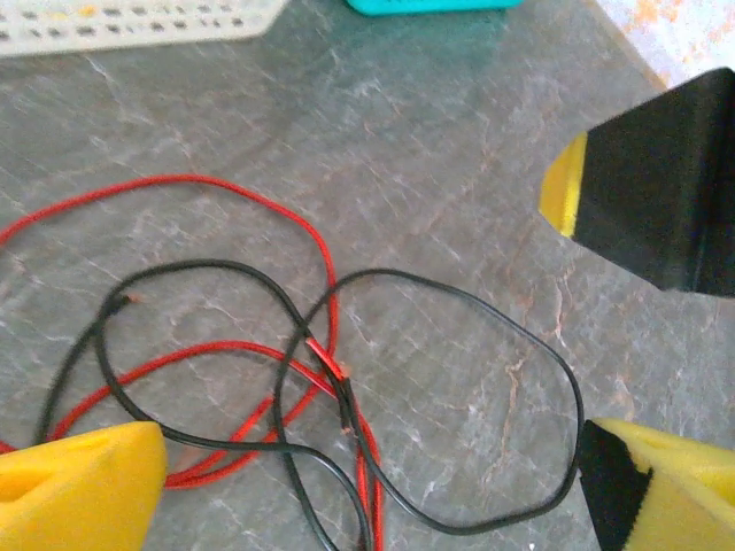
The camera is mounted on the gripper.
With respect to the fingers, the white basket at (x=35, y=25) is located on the left.
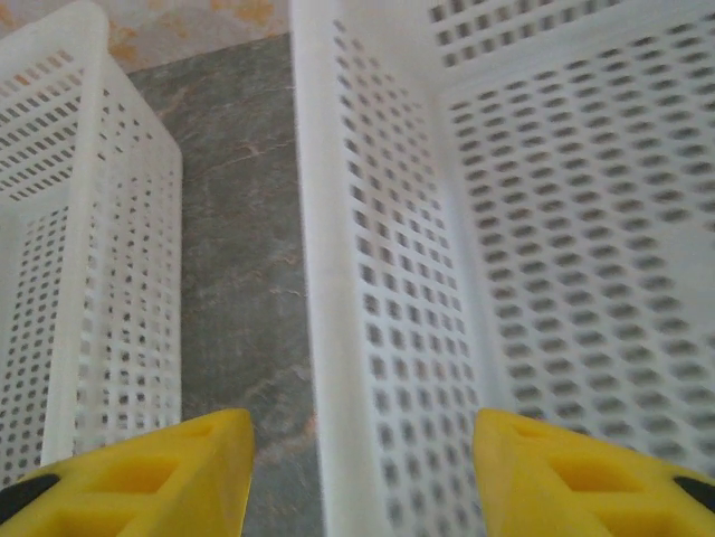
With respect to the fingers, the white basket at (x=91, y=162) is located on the left.
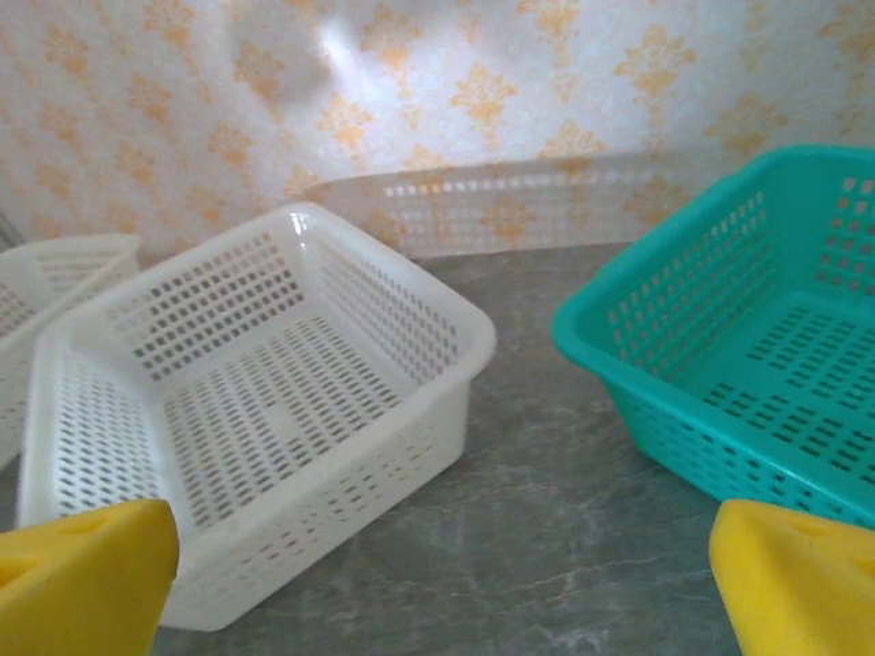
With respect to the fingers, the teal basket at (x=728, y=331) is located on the right.
